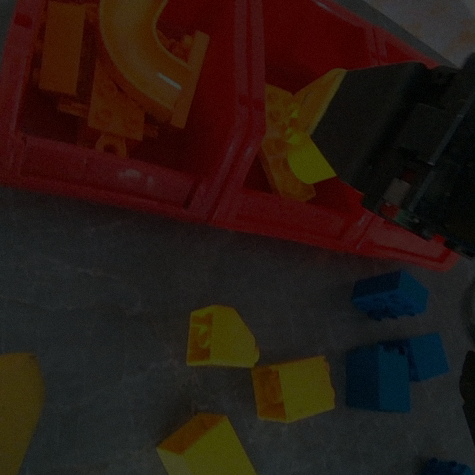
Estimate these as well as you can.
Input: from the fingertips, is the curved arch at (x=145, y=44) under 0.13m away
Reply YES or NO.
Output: NO
